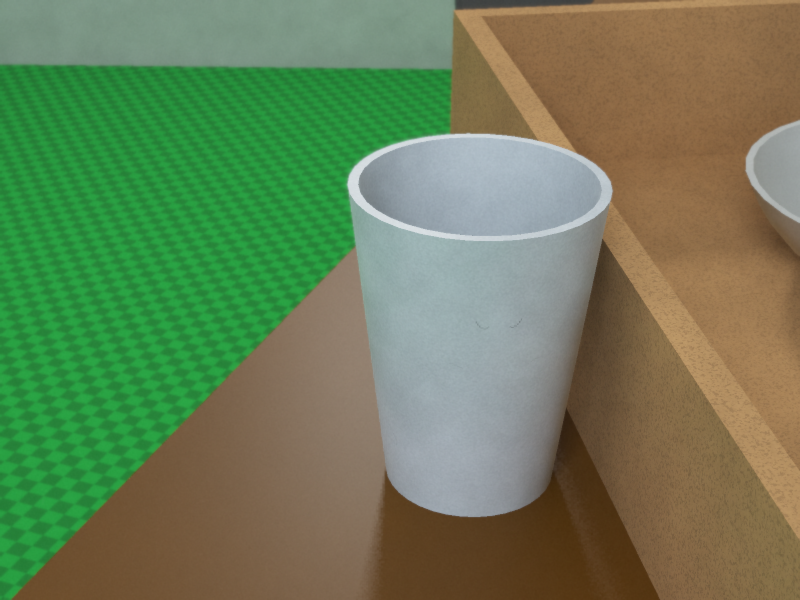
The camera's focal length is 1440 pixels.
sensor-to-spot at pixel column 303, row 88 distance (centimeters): 282
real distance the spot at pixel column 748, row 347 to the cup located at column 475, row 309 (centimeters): 17
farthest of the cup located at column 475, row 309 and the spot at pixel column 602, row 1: spot at pixel column 602, row 1
